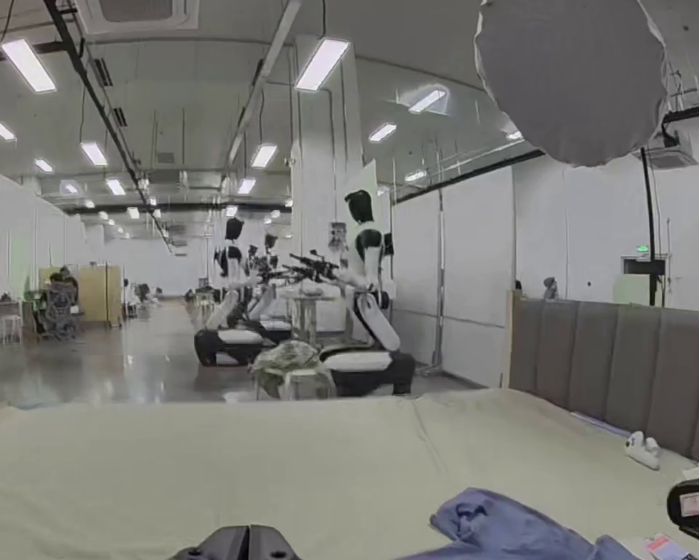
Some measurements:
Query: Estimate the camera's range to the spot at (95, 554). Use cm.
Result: around 35.5 cm
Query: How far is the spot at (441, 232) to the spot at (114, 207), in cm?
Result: around 673.1 cm
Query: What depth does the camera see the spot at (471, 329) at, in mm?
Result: around 3495 mm
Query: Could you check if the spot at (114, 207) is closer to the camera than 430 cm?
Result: no
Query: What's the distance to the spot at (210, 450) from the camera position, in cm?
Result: around 76.8 cm
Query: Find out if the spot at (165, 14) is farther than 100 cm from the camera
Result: yes
